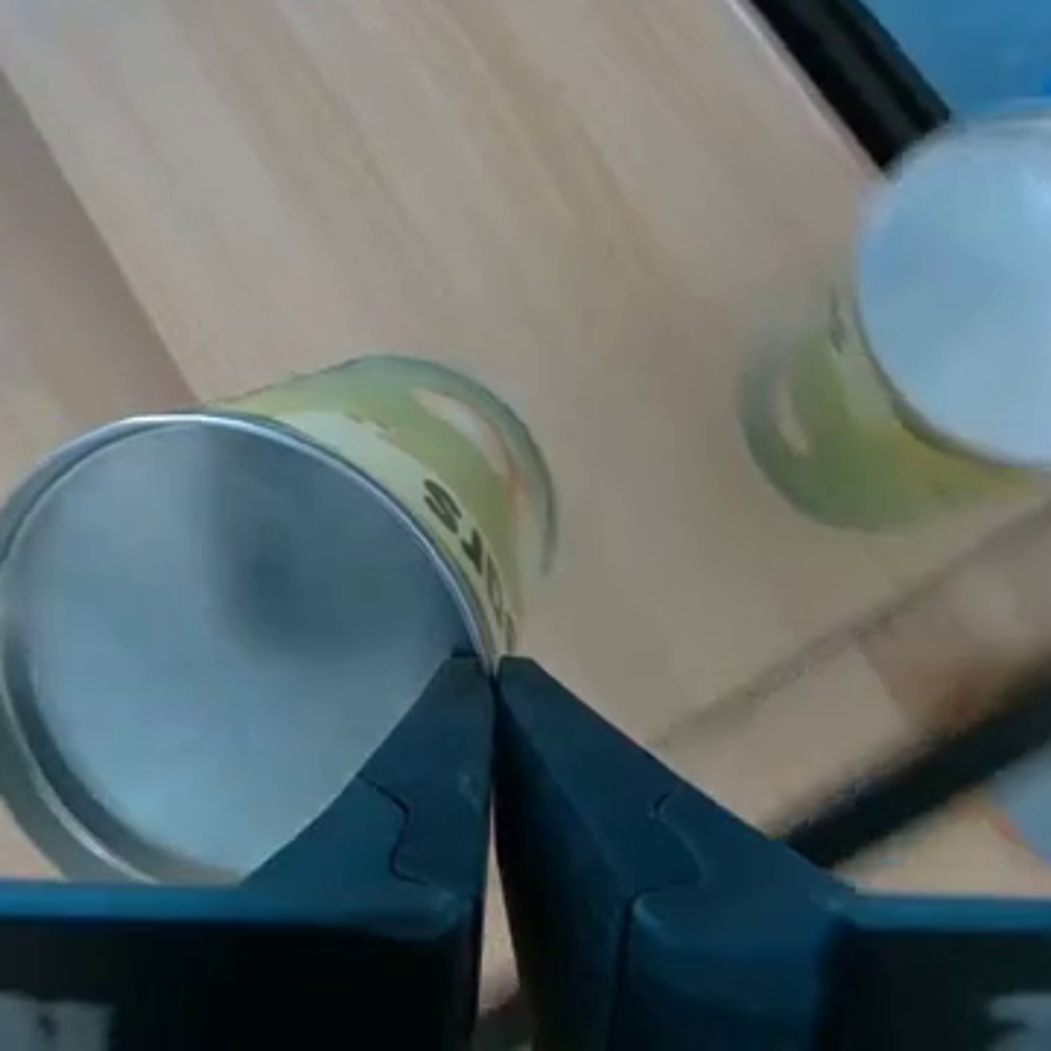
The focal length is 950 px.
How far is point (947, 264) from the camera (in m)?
0.174
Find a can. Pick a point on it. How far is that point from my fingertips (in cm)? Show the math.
Where the fingertips would meet: pixel (484, 700), depth ≈ 11.0 cm
Can: pixel (1034, 348), depth ≈ 17.1 cm
Ahead = object depth − fingertip depth = 17.1 − 11.0 = 6.1 cm
Right of the fingertips ≈ 10.6 cm
Down from the fingertips ≈ -5.3 cm
Distance = √(ahead² + right² + down²) = √(6.1² + 10.6² + (-5.3)²) = 13.3 cm
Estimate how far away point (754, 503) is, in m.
0.268
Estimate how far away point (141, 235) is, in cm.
30.1
